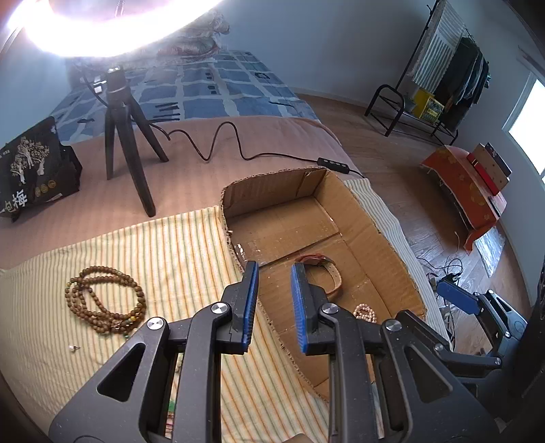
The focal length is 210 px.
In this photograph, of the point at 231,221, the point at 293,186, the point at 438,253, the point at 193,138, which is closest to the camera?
the point at 231,221

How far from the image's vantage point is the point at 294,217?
0.304m

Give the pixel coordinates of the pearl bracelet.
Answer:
(365, 313)

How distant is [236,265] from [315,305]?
0.177 meters

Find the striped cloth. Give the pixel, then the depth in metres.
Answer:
[177, 245], 0.244 metres

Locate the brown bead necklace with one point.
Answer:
(102, 300)

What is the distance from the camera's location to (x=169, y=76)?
61.0 cm

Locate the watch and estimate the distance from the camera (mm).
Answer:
[322, 272], 263 mm

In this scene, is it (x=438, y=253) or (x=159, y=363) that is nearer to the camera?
(x=159, y=363)

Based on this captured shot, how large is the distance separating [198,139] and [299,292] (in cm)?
37.7

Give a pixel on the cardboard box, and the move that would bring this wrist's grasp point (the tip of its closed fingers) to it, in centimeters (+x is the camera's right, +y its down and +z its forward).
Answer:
(353, 227), offset (11.5, -1.7, 15.5)

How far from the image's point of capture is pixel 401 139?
1574 mm

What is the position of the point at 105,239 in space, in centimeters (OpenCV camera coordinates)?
(-22.5, 3.3, 21.5)

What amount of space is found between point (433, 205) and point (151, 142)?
145.8cm

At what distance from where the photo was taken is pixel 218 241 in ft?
0.857

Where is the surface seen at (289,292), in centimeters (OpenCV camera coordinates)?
(2.0, 9.2, 23.9)

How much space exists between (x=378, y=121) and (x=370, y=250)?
68.56 inches

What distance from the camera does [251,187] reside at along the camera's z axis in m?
0.260

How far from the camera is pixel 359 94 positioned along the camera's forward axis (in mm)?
1684

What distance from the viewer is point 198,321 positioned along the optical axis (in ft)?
0.226

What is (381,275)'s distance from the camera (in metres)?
0.253

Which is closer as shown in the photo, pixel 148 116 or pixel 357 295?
pixel 357 295
